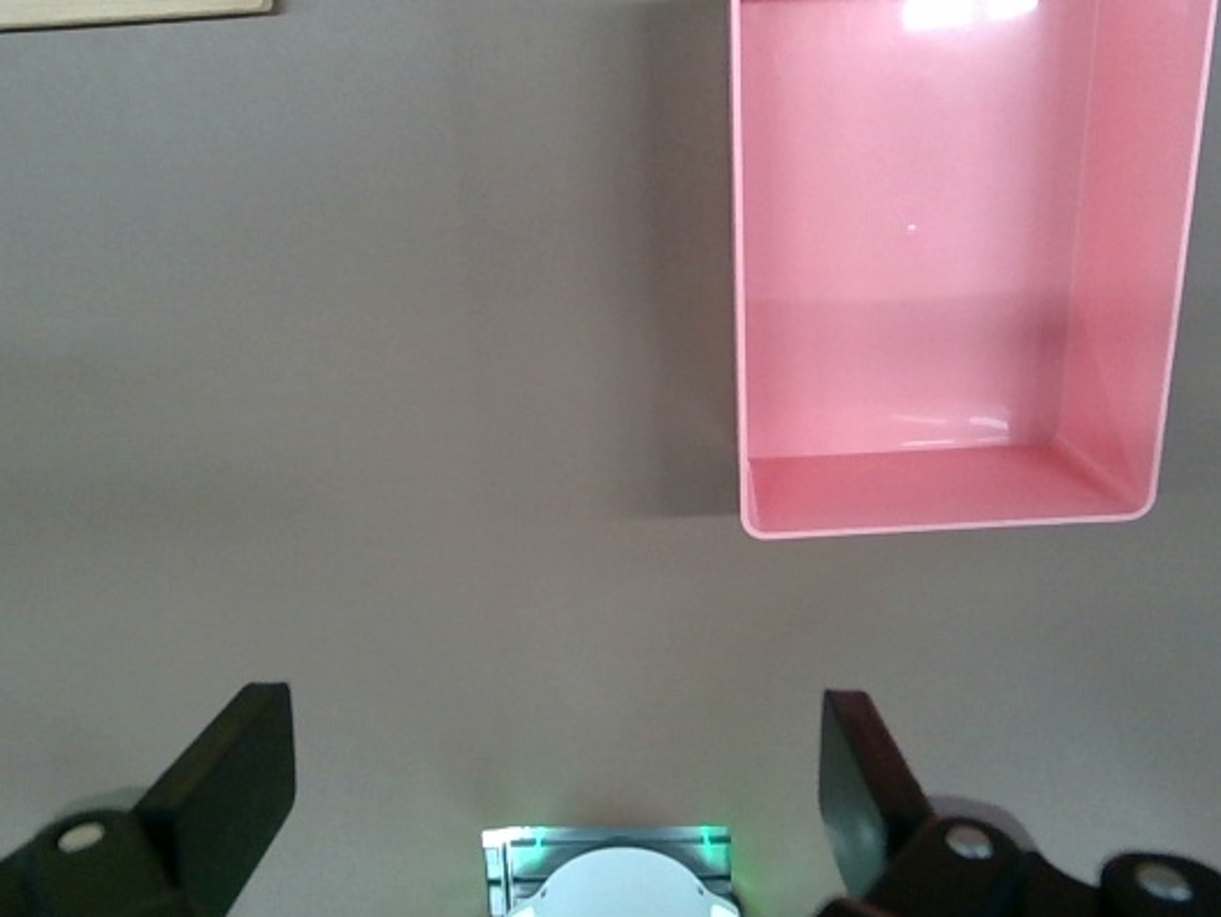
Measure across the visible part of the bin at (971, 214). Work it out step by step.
Physical size ≈ 24.9 cm
Opposite edges: (734, 231), (1189, 224)
Size in pixels = √((1189 - 734)² + (231 - 224)²) = 455 px
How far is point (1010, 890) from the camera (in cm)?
9.7
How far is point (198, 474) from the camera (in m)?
0.617
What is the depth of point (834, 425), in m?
0.604
